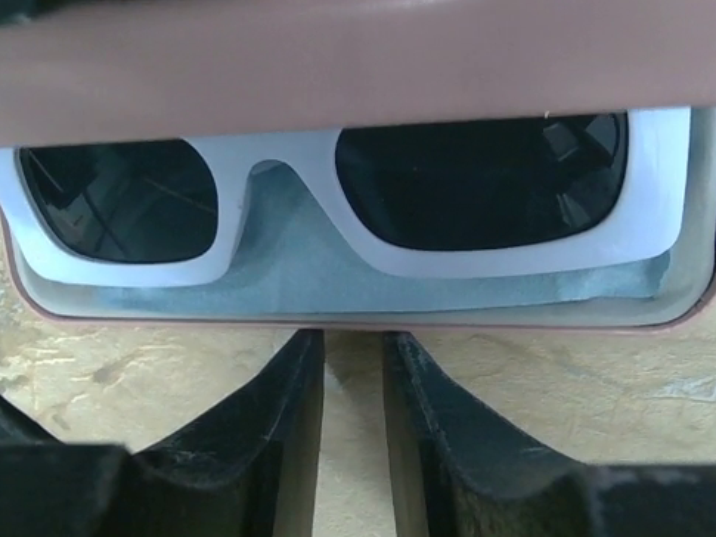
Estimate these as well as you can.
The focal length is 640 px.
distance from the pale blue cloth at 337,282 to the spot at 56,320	3 inches
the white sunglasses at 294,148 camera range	5 inches
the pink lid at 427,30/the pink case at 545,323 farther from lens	the pink case
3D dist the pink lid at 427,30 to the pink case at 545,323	4 inches
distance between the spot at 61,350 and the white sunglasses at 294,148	4 inches
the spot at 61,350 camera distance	7 inches
